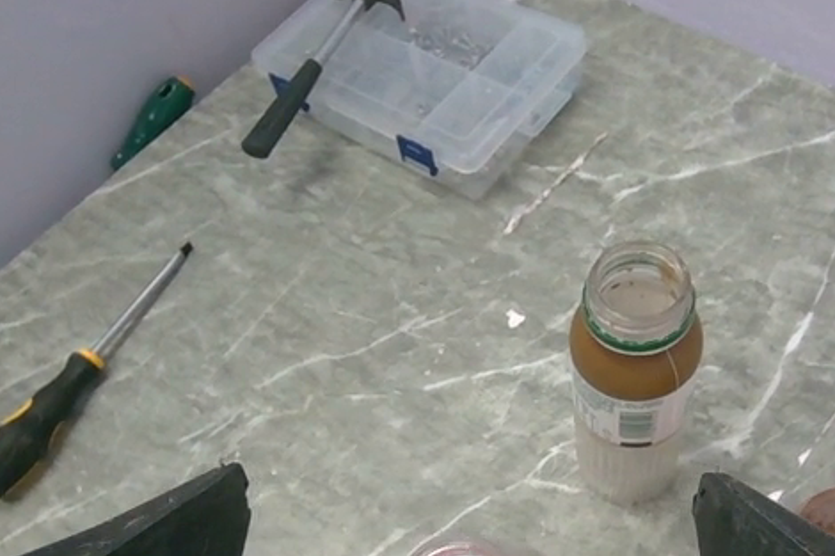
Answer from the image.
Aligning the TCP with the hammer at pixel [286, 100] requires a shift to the left.
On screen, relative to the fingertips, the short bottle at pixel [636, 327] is higher.
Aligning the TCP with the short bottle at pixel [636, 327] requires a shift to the right.
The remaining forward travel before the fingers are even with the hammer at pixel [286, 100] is 38.1 cm.
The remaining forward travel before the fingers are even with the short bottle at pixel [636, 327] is 11.1 cm.
